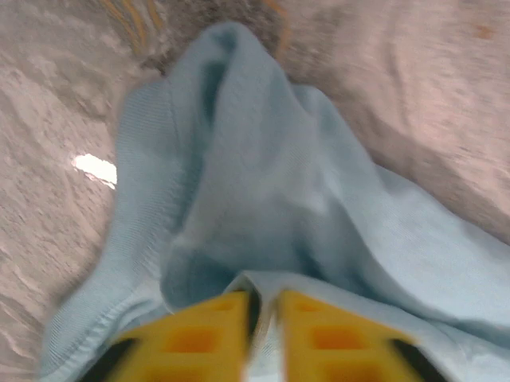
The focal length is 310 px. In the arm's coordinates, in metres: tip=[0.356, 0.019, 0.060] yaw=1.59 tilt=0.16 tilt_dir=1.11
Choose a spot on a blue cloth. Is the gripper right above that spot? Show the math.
Blue cloth: pixel (245, 174)
Where the gripper would land: (263, 308)
Offset right in the picture: about -0.001 m
Offset up in the picture: about 0.029 m
Picture right, in the arm's axes = (cos(yaw), sin(yaw)) = (cos(1.59), sin(1.59)) = (-0.019, 1.000)
Picture up, in the arm's axes = (-sin(yaw), cos(yaw)) = (-1.000, -0.019)
Move = offset right * picture right + offset up * picture up = -0.001 * (-0.019, 1.000) + 0.029 * (-1.000, -0.019) = (-0.029, -0.002) m
New position = tip + move = (0.356, 0.019) + (-0.029, -0.002) = (0.327, 0.017) m
Distance to move = sqrt((-0.029)^2 + (-0.002)^2) = 0.029 m
Lined up (within 0.02 m)? 0.029 >= 0.02, so no
